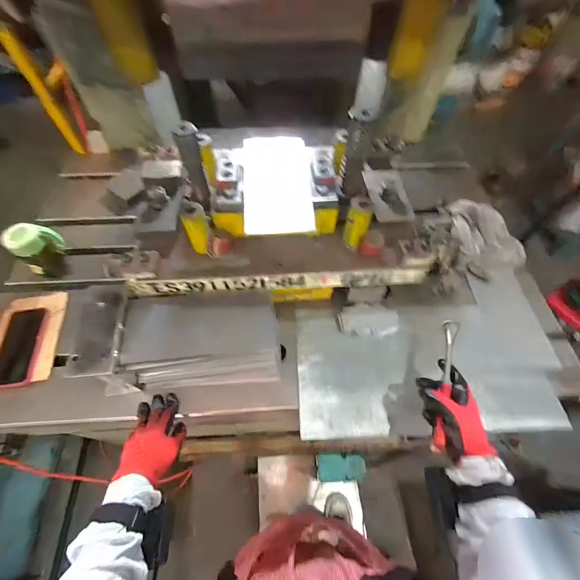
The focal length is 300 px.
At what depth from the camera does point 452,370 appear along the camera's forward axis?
0.500 m

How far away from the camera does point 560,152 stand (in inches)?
73.25

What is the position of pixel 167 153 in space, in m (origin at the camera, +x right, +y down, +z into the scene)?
(-0.288, -0.321, 0.706)

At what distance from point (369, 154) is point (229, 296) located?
0.486 metres

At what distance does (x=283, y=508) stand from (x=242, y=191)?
1225 mm

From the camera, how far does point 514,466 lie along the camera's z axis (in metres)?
1.478

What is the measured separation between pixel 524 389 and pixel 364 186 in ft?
1.729

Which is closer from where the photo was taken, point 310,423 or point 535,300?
point 310,423

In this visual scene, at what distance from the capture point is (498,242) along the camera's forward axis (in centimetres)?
73.3

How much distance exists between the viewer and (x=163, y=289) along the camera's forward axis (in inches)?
22.91

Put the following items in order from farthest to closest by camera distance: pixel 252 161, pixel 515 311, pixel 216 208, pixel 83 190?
pixel 83 190
pixel 515 311
pixel 252 161
pixel 216 208

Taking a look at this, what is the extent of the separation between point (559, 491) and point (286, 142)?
184.5 cm

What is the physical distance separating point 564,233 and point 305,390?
2.398 metres

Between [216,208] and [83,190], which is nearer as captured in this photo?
[216,208]

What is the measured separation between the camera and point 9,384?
0.575 metres

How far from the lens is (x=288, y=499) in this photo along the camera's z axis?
119.4 centimetres

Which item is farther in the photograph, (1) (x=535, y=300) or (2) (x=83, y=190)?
(2) (x=83, y=190)

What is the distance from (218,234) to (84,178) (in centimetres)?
60.2

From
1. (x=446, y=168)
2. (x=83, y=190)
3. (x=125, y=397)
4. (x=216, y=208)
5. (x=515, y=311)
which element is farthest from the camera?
(x=446, y=168)

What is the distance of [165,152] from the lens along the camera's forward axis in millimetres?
704

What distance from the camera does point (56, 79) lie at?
949 millimetres

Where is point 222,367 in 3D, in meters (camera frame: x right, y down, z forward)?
(-0.143, 0.165, 0.640)

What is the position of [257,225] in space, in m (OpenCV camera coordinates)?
(-0.057, -0.113, 0.526)
